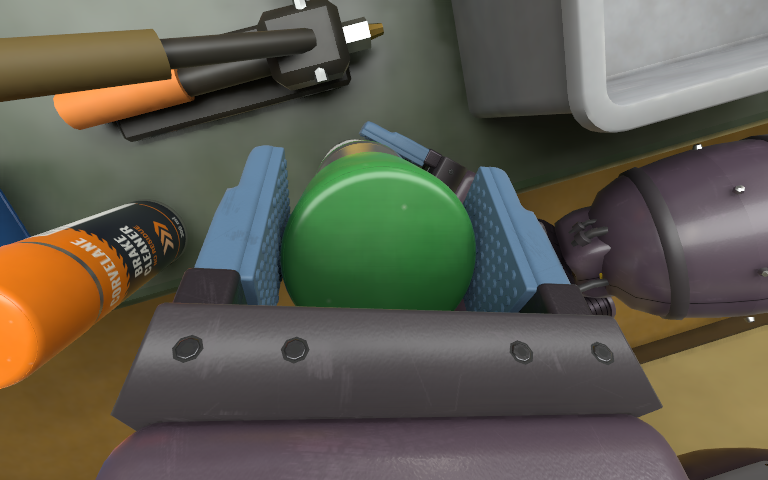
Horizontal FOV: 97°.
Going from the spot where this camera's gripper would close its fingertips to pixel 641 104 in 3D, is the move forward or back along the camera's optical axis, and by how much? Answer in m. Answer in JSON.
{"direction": "forward", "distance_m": 0.034}

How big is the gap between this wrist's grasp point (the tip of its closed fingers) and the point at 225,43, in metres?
0.162

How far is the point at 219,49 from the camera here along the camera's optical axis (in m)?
0.209

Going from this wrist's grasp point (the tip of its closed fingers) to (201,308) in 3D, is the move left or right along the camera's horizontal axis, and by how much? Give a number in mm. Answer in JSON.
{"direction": "left", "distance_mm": 32}

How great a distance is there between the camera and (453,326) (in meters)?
0.069

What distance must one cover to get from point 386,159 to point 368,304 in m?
0.047

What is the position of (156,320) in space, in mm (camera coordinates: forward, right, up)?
(61, -40, -14)

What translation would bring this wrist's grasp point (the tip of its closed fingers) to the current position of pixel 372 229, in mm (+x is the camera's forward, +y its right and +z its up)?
(-26, -1, -13)

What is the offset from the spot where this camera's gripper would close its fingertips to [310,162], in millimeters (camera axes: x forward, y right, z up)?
(195, -67, 57)

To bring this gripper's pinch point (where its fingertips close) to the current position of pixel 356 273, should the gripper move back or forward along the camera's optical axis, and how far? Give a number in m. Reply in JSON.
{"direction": "back", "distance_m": 0.022}

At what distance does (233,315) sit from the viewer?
0.063 m

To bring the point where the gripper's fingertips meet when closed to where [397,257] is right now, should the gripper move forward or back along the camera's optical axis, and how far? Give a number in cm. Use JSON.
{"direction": "back", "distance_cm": 2.2}

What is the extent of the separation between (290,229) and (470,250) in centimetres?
5.7

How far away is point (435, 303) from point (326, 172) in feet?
0.186

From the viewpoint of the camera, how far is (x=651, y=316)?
1595 mm

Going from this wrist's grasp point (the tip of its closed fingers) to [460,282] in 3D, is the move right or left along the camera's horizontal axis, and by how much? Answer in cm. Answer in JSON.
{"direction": "right", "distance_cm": 2.7}

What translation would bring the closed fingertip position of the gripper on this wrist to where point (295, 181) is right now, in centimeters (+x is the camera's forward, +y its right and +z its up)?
(19.8, -8.2, 4.0)

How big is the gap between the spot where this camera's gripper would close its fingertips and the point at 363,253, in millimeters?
32

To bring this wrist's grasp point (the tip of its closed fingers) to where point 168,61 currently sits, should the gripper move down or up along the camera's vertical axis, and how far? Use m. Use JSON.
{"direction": "up", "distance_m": 0.083}

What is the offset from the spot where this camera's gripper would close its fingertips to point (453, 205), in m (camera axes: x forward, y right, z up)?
(-0.025, 0.023, -0.005)
